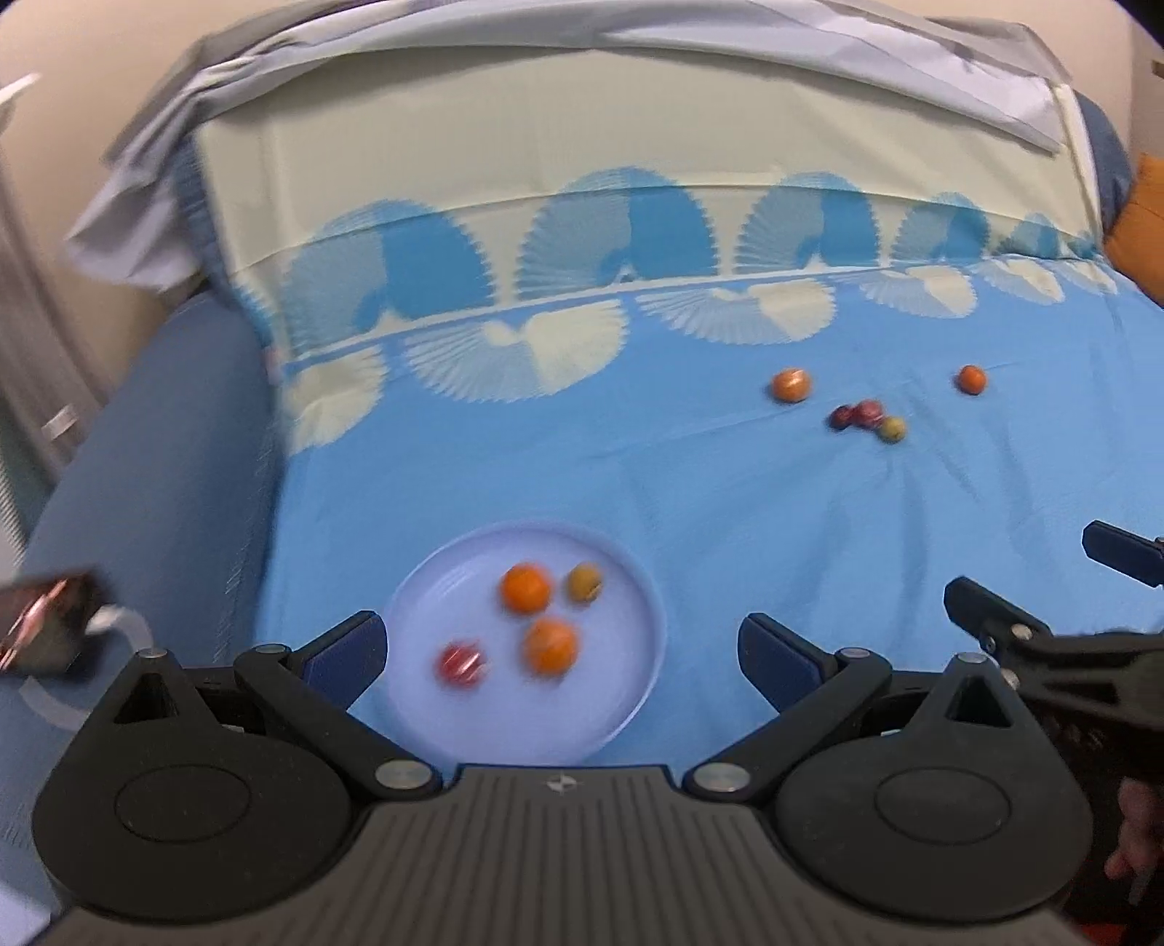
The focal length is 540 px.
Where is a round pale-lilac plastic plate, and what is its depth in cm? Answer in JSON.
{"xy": [519, 717], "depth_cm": 33.6}
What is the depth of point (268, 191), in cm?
50.5
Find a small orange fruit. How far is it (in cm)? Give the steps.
Pixel: (527, 589)
Opposite edges: (499, 588), (551, 588)
Size in the image = 551 - 499 = 52 px
Actual size ≈ 3.8 cm
Depth = focal length × actual size / size in the image = 540 × 3.8 / 52 = 39.5 cm
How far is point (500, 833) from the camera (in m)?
0.050
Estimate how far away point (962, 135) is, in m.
0.593
